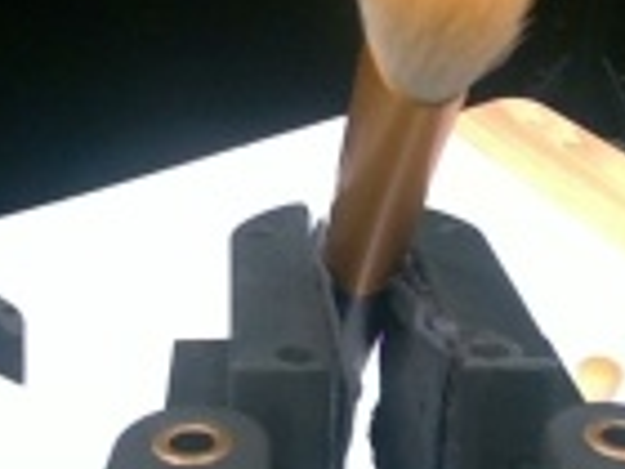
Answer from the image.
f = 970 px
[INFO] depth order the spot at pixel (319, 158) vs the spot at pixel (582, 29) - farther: spot at pixel (582, 29)
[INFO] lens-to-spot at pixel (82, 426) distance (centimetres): 43.1
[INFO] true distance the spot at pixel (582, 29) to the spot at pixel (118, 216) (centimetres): 114.2
